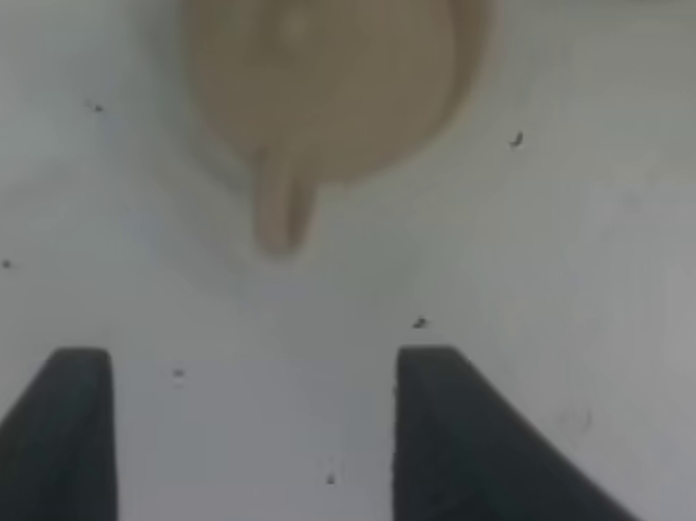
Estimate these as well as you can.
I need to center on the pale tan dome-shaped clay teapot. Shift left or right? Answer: Right, as far as I can tell.
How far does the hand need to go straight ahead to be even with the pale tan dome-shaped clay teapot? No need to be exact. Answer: About 238mm along the axis.
